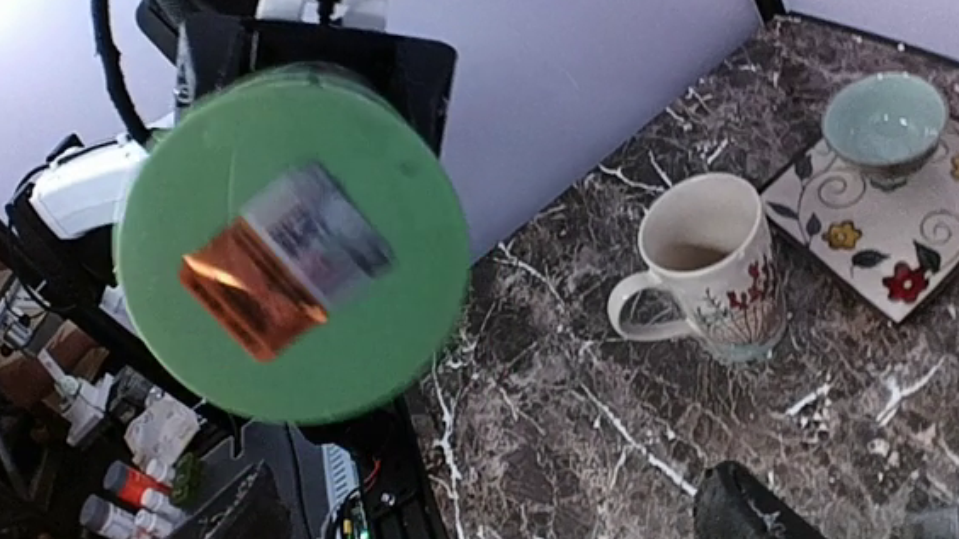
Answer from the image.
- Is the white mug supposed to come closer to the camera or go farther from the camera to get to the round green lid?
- closer
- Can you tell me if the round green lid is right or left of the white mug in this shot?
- left
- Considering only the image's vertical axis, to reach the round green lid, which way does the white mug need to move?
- up
